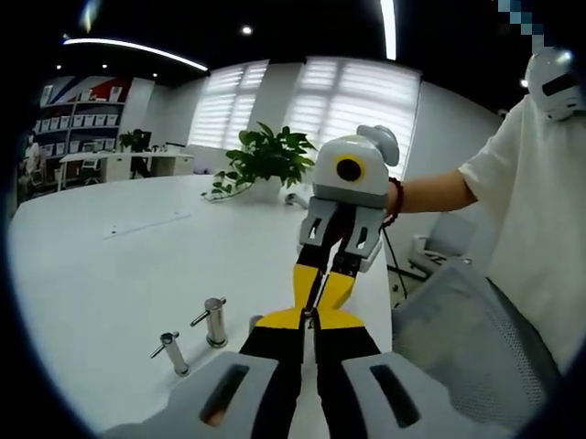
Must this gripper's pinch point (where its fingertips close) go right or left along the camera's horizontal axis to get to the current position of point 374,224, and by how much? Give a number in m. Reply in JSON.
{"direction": "right", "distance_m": 0.063}

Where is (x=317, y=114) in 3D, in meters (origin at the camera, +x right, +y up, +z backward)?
(0.167, 1.512, -2.396)

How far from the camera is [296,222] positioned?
2.305ft

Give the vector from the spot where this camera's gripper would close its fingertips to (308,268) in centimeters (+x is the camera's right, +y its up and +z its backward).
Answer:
(-0.1, 2.2, -3.8)

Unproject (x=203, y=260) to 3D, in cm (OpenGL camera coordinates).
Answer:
(-19.6, -7.1, -33.2)

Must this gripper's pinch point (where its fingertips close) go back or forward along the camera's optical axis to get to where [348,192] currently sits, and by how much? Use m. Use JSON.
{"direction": "forward", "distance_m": 0.068}

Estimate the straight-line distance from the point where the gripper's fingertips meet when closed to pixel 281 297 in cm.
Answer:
20.1

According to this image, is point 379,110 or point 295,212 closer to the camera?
point 295,212

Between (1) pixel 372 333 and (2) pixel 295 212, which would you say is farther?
(2) pixel 295 212

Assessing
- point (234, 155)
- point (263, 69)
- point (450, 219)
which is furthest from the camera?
point (263, 69)

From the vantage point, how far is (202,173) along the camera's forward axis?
336.3 centimetres

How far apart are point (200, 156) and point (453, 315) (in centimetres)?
420.3

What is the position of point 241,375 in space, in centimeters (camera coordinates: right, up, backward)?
(-2.3, -5.5, -5.1)

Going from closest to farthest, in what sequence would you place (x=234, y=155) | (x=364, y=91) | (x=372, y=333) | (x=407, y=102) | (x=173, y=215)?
(x=372, y=333), (x=173, y=215), (x=234, y=155), (x=407, y=102), (x=364, y=91)

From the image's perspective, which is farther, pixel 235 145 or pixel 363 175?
pixel 235 145

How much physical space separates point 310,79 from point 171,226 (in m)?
2.917

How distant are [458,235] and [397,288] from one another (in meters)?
0.907

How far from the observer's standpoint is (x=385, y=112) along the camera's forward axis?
2060 millimetres

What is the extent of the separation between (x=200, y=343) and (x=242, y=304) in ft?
0.320

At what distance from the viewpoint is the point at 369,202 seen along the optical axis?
0.601ft

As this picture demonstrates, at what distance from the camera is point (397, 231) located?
2.263m

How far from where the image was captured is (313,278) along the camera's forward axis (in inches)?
5.84

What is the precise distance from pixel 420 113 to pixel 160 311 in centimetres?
276.4

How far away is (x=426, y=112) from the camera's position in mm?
1792

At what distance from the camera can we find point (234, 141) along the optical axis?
300.7 centimetres

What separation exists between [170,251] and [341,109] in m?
2.626

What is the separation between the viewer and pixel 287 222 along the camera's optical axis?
67.9cm
